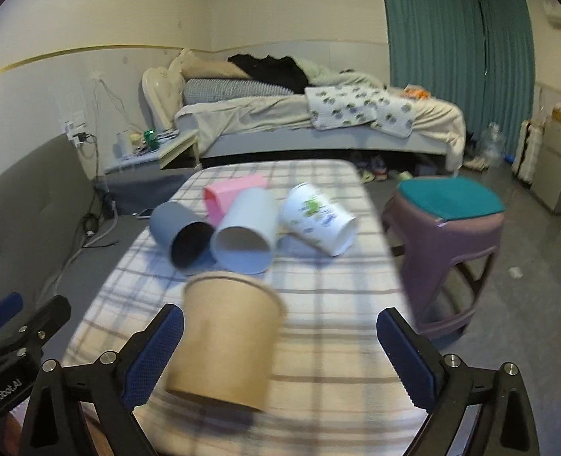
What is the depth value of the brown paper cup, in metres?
about 0.136 metres

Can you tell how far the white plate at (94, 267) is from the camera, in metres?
This image doesn't seem to have a white plate in it.

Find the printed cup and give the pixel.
(320, 224)

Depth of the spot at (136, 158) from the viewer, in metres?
about 1.015 metres

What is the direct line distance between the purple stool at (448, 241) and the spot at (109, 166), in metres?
about 1.461 metres

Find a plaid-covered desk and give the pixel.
(332, 300)

